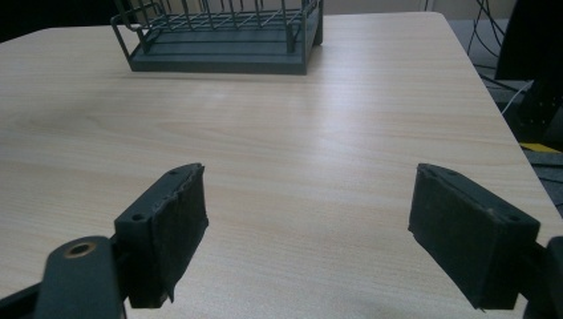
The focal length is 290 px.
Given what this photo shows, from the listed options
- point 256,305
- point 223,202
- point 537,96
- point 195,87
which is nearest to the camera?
point 256,305

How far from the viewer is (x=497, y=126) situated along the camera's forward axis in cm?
24.0

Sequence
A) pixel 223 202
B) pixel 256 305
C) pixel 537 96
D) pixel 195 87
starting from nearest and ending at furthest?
pixel 256 305 < pixel 223 202 < pixel 195 87 < pixel 537 96

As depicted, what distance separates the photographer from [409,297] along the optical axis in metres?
0.143

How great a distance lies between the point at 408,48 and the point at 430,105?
140 mm

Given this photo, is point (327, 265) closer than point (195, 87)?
Yes

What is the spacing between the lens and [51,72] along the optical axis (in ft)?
1.380

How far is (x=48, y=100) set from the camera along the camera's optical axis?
35.0 centimetres

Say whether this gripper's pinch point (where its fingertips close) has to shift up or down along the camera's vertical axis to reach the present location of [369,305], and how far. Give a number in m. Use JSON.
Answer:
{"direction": "down", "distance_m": 0.063}

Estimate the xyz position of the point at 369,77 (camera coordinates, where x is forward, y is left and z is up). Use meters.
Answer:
(0.324, -0.101, 0.093)

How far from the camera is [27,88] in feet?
1.270

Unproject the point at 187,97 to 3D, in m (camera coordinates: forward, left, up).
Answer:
(0.322, 0.103, 0.070)

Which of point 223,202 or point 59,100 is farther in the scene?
point 59,100

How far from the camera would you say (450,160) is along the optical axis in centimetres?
21.6

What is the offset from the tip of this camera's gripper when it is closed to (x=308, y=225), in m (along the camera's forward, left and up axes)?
(0.069, -0.009, -0.033)

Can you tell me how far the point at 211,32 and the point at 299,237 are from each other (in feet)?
1.039

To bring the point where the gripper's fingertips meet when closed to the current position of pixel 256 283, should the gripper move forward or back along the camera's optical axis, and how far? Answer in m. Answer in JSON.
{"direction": "forward", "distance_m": 0.043}

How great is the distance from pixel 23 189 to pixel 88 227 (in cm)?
9.0

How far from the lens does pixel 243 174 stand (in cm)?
22.0

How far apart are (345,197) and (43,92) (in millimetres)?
409

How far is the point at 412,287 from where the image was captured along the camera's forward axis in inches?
5.77

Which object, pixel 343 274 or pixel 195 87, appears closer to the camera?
pixel 343 274

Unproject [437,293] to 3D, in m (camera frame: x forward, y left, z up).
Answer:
(0.143, -0.079, -0.066)

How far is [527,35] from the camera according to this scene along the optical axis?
1.071 metres

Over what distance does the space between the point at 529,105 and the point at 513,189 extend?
1.400 meters

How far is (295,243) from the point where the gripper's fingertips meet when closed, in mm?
73

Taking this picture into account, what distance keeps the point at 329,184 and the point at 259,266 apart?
0.254ft
